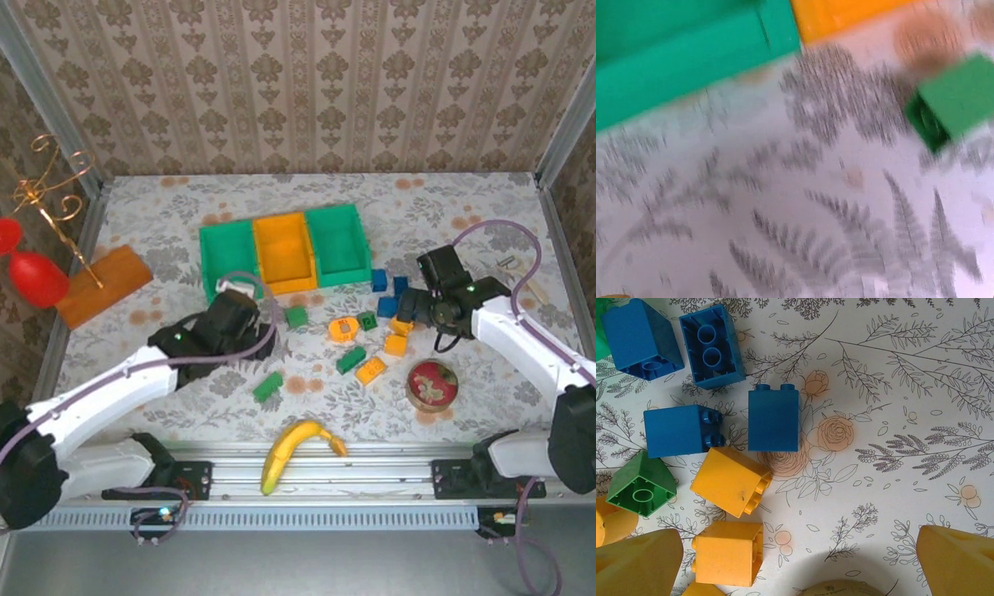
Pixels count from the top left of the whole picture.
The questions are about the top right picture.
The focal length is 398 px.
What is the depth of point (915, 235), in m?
0.20
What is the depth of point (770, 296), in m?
0.20
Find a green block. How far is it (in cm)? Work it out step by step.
Position in the image: (959, 100)
Edge pixels: (941, 72), (975, 126)
Size in pixels = sqrt((975 - 941)^2 + (126 - 72)^2) = 64 px
Actual size: about 3.1 cm
Depth = focal length * actual size / size in pixels = 398 * 3.1 / 64 = 19.3 cm
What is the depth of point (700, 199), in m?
0.21
